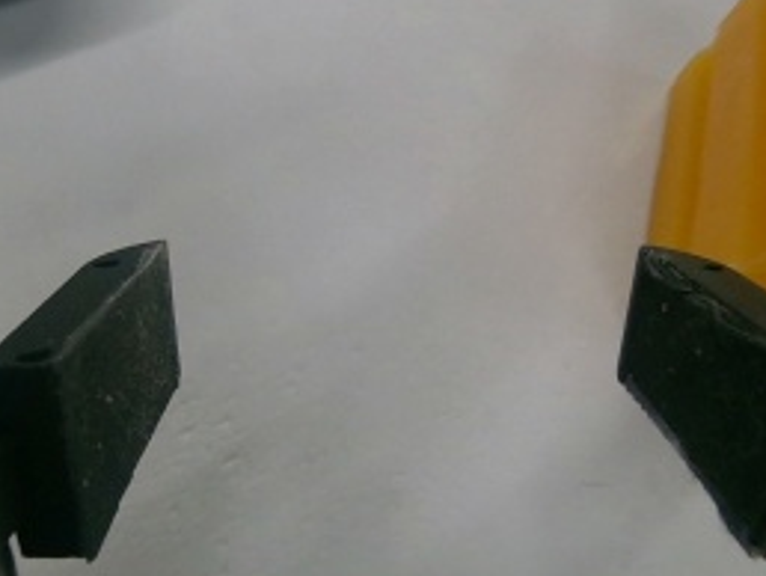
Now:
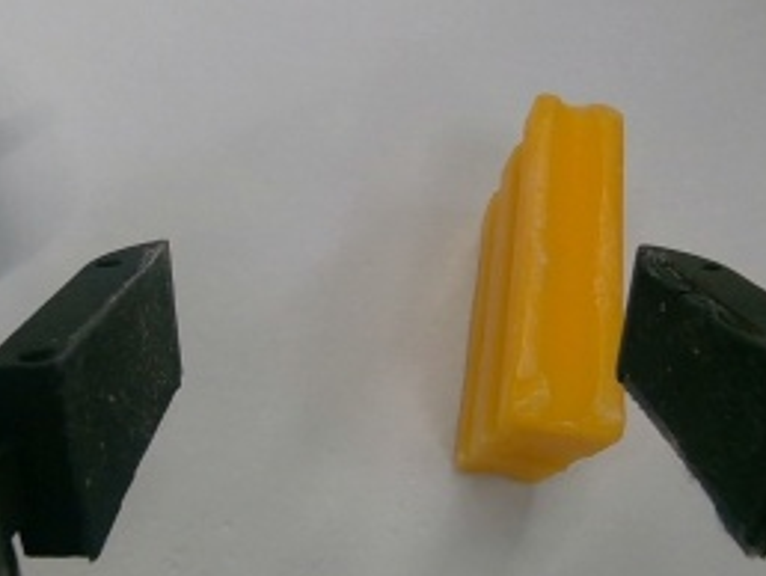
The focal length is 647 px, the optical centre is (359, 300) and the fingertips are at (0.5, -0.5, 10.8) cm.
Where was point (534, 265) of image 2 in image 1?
out of view
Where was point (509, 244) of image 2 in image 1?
out of view
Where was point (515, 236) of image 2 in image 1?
out of view
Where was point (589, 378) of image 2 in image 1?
out of view
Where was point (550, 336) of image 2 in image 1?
out of view
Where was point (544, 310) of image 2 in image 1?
out of view
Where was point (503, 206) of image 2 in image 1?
[737, 40]
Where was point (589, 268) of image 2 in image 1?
out of view
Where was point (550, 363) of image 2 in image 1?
out of view
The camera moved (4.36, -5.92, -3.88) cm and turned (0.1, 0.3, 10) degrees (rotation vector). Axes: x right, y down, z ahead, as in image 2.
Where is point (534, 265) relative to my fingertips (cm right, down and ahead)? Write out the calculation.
In image 1: out of view, so can't triangulate
Depth by eye ≈ 17.5 cm
Right of the camera = (x - centre x) × depth / focal length = (534 - 359) × 17.5 / 647 = 4.7 cm
Down from the camera = (y - centre y) × depth / focal length = (265 - 300) × 17.5 / 647 = -0.9 cm
Offset = (right, down, depth) - fingertips = (4.7, -0.9, 17.5) - (0.5, -0.5, 10.8) = (4.2, -0.4, 6.7) cm
Is that point where the fingertips would close? no
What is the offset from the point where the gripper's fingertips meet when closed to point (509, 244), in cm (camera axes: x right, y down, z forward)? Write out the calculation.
In image 1: out of view, so can't triangulate
Depth by eye ≈ 19.9 cm
Right of the camera = (x - centre x) × depth / focal length = (509 - 359) × 19.9 / 647 = 4.6 cm
Down from the camera = (y - centre y) × depth / focal length = (244 - 300) × 19.9 / 647 = -1.7 cm
Offset = (right, down, depth) - fingertips = (4.6, -1.7, 19.9) - (0.5, -0.5, 10.8) = (4.1, -1.2, 9.1) cm
Is that point where the fingertips would close? no
